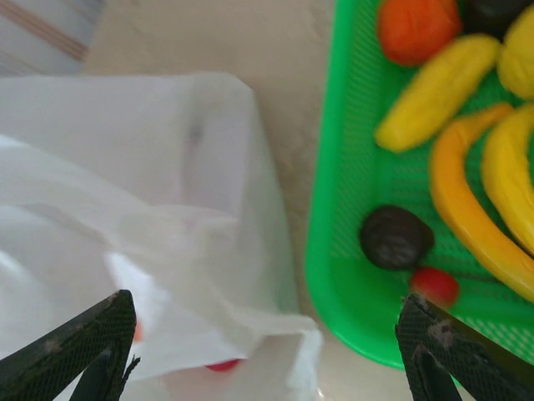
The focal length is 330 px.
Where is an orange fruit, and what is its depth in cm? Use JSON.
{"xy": [417, 28], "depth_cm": 28.0}
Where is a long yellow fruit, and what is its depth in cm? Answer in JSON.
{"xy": [434, 93], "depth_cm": 28.0}
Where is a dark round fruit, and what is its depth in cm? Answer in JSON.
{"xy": [396, 238], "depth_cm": 26.8}
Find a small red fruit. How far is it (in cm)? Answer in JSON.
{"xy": [434, 286], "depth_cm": 26.5}
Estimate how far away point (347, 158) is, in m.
0.280
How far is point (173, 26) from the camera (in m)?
0.521
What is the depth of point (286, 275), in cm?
33.7
